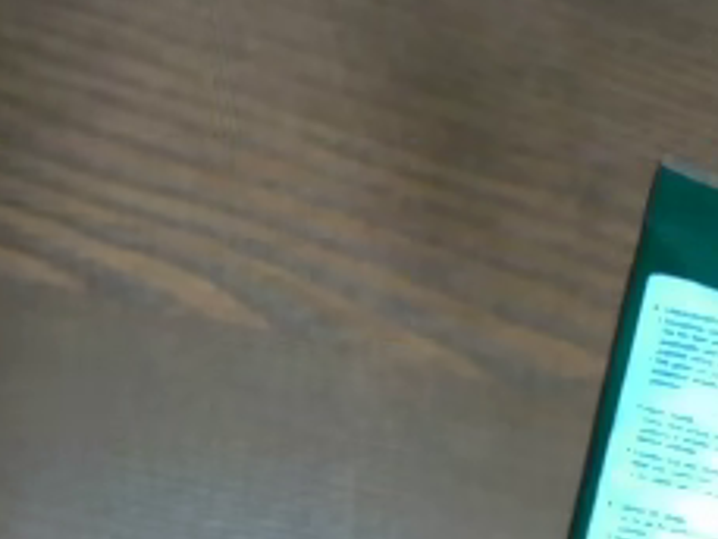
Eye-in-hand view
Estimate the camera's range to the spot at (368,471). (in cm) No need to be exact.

Approximately 34 centimeters

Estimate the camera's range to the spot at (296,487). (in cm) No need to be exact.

Approximately 34 centimeters

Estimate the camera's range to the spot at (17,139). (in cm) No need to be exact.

Approximately 37 centimeters

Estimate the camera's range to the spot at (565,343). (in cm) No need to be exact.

Approximately 35 centimeters

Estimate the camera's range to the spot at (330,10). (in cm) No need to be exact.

Approximately 37 centimeters

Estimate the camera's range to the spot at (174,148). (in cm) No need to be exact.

Approximately 37 centimeters

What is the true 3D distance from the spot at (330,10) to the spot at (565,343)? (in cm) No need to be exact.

Approximately 14 centimeters

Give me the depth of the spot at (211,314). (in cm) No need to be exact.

Approximately 36 centimeters

